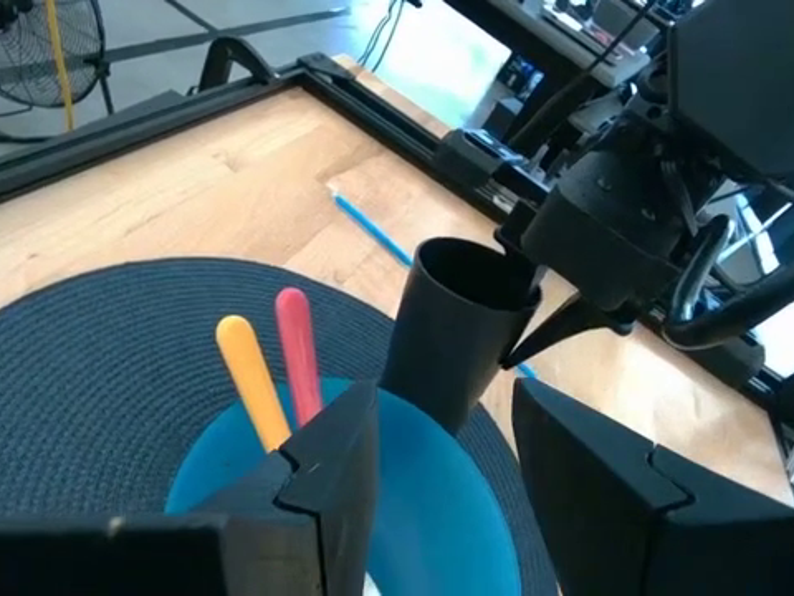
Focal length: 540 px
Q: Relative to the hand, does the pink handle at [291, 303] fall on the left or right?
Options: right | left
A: left
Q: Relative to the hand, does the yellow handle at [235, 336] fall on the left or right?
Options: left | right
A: left
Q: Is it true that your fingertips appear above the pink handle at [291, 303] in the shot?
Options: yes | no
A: no
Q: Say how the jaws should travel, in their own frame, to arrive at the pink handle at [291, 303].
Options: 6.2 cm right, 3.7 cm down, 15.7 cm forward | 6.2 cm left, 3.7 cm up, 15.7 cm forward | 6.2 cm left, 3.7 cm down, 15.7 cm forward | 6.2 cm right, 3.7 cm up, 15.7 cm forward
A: 6.2 cm left, 3.7 cm down, 15.7 cm forward
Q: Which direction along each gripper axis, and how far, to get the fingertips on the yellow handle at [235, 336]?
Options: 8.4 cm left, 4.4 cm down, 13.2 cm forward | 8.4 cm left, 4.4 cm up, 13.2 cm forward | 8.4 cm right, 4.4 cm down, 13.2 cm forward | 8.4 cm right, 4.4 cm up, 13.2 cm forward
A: 8.4 cm left, 4.4 cm down, 13.2 cm forward
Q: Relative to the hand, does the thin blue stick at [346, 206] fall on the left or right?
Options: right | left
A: left
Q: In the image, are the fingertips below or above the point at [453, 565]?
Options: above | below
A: above
